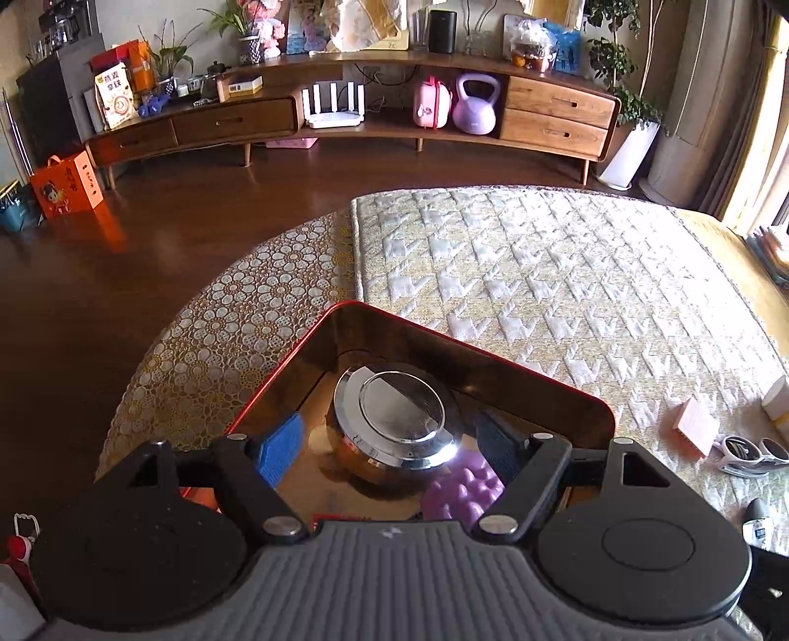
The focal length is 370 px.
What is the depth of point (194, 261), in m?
1.108
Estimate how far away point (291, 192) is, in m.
1.354
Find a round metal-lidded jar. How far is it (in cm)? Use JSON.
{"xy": [393, 421], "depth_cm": 18.8}
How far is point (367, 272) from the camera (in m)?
0.325
